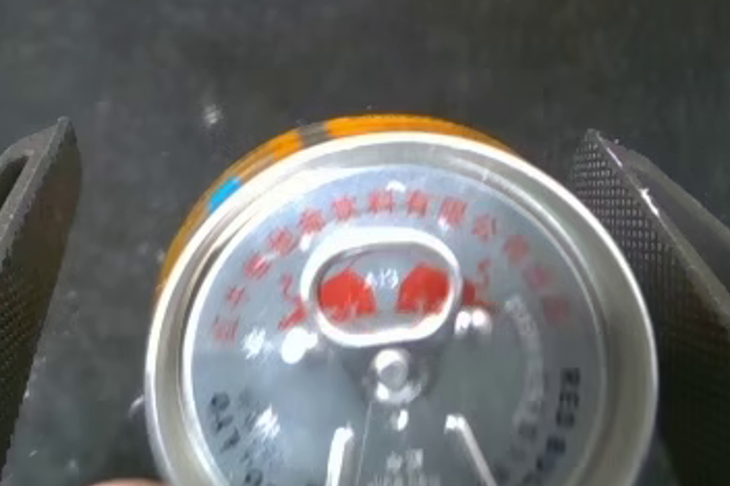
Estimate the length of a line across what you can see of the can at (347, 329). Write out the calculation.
True size ~ 5.8 cm
Endpoints: (152, 329), (650, 329)
Size in pixels = 650 - 152 = 498 px
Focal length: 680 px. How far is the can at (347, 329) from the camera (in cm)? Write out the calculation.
Distance from the camera = focal length * true size / size in pixels = 680 * 5.8 / 498 = 7.9 cm
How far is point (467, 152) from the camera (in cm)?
7.6
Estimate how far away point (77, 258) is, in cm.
16.9
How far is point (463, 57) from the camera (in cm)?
16.2
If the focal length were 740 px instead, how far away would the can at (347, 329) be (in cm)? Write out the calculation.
Distance from the camera = focal length * true size / size in pixels = 740 * 5.8 / 498 = 8.6 cm
